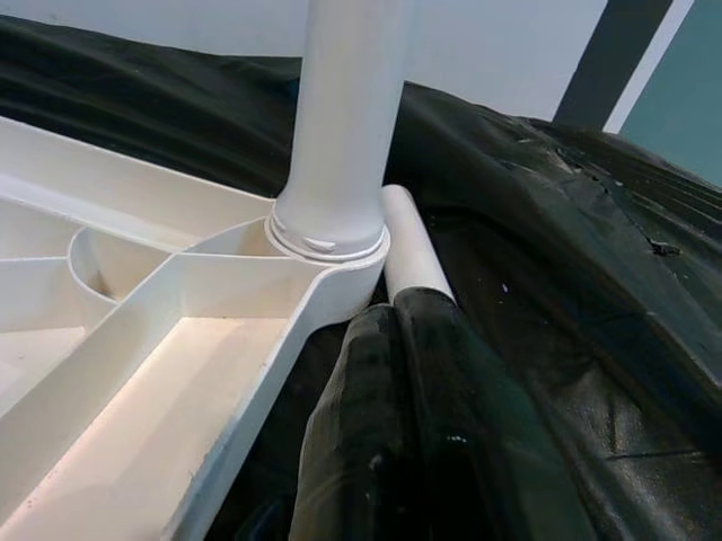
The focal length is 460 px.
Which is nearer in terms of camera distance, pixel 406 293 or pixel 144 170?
pixel 406 293

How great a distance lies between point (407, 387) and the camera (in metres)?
0.066

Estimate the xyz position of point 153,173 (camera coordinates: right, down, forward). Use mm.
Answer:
(-107, -47, 236)

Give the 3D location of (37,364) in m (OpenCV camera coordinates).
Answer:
(-0.120, 0.037, 0.168)

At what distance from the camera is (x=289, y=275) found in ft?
0.635

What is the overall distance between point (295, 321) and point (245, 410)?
0.042 meters

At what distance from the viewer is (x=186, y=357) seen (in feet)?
0.608

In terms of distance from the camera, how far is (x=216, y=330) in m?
0.197

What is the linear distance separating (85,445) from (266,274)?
88 millimetres

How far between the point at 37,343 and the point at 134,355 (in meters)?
0.038

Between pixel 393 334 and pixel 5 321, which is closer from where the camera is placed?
pixel 393 334

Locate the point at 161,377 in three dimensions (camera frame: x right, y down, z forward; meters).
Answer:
(-0.078, 0.044, 0.178)

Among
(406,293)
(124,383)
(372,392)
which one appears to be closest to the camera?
(372,392)

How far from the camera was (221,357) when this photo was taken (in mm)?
186

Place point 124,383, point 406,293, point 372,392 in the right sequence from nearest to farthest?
point 372,392 < point 406,293 < point 124,383

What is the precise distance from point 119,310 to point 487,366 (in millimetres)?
150

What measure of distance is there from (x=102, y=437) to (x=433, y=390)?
0.145m

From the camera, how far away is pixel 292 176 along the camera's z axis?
0.193 m

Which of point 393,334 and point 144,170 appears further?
point 144,170

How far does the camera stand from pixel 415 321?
0.074 m

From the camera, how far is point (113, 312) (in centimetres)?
16.7

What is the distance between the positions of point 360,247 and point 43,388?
12.3 cm

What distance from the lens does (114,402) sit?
168mm
